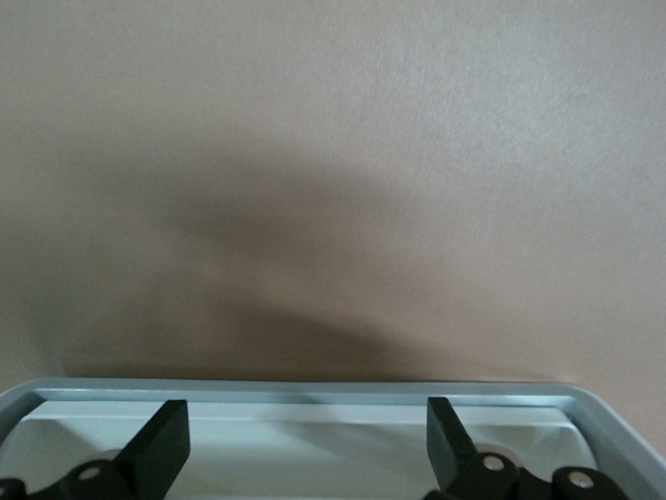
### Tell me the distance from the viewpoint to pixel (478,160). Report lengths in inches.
6.7

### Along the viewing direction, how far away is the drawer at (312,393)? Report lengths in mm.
186

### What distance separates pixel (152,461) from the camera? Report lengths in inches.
4.7

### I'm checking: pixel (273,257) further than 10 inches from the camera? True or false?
False

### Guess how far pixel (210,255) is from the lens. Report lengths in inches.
7.4

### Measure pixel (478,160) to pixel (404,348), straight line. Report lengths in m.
0.093

